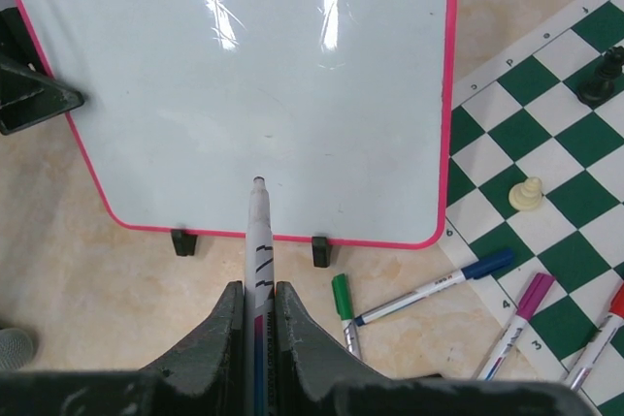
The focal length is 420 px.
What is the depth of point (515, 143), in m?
0.366
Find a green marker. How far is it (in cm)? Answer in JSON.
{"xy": [339, 282], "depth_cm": 38.5}
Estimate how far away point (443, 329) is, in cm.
35.6
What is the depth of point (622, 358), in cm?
30.7
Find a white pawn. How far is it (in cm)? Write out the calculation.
Location: (524, 193)
Edge pixels: (509, 193), (541, 193)
Size in the image = 541 − 509 = 32 px
True size ≈ 2.5 cm
Distance from the camera = focal length × true size ÷ size in the image = 420 × 2.5 ÷ 32 = 32.8 cm
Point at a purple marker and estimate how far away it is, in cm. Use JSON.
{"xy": [541, 282], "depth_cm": 32.8}
